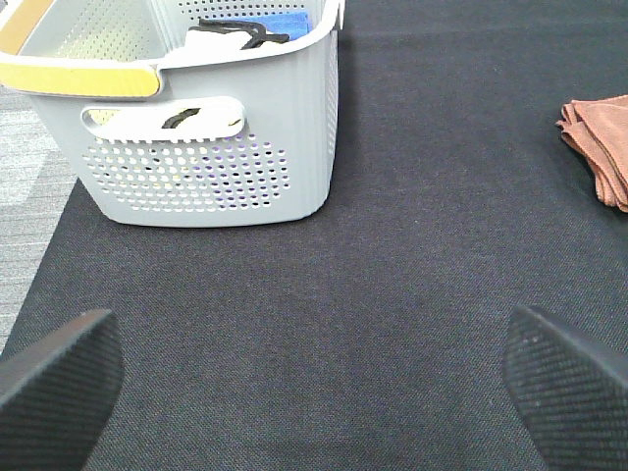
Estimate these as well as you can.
**lateral delta fingertips to the towel at (594, 127)**
272 mm to the right.

**Along the gripper's pointing direction, how far is the fingertip plane from the towel at (594, 127)?**
357 mm.

